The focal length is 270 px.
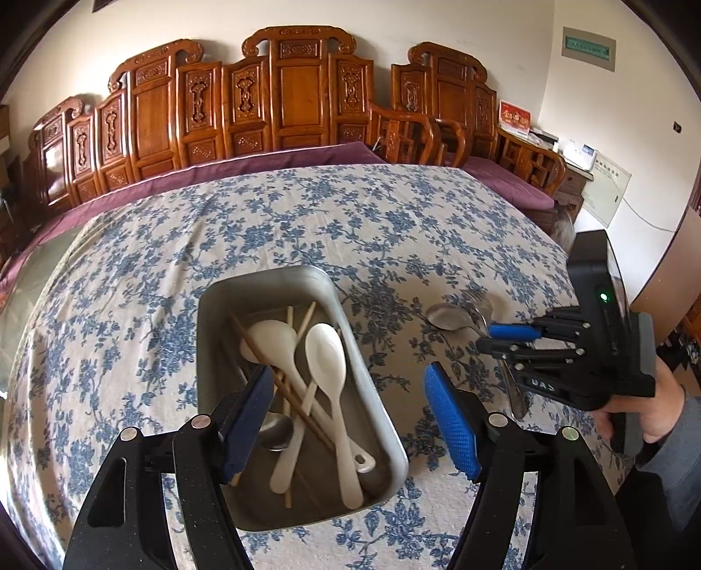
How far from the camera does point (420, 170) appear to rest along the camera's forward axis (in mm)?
638

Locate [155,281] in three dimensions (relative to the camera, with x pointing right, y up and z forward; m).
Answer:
(-0.268, 0.024, 0.300)

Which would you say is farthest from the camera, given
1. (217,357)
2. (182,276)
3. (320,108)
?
(320,108)

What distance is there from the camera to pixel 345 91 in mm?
984

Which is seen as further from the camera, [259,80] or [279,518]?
[259,80]

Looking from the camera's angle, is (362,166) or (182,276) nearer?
(182,276)

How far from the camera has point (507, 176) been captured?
1.031m

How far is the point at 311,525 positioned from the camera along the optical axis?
14.3 centimetres

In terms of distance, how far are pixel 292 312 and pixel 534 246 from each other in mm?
462

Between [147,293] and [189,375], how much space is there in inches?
6.10

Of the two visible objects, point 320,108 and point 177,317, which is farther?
point 320,108

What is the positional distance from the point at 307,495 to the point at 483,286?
1.040 ft

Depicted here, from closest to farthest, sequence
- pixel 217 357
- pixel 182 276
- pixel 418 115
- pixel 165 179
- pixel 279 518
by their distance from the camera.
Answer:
pixel 279 518, pixel 217 357, pixel 182 276, pixel 418 115, pixel 165 179

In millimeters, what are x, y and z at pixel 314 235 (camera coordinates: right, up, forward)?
(-51, 91, 383)

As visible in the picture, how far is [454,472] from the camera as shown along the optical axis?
17.6cm

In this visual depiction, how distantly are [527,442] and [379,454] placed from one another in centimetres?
14.7

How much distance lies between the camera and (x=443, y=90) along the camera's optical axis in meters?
1.058

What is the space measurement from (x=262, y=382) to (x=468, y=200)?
58.2cm

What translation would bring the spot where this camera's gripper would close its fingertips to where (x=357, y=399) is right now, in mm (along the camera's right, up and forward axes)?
(6, -51, 88)

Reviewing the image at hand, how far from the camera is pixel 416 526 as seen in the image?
0.472 ft

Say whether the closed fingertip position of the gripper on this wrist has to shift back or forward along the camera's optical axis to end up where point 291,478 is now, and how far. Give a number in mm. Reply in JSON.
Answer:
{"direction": "forward", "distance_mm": 26}

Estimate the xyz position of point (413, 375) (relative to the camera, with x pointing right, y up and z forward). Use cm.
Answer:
(5.9, -7.2, 23.9)

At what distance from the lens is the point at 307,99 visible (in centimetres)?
96.5

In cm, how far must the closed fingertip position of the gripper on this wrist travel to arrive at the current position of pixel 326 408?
10.0

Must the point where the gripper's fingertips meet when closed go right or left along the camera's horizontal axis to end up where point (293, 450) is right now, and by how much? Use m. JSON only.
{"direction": "left", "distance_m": 0.041}

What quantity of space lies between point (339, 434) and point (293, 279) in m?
0.147

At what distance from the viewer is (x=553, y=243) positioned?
17.92 inches
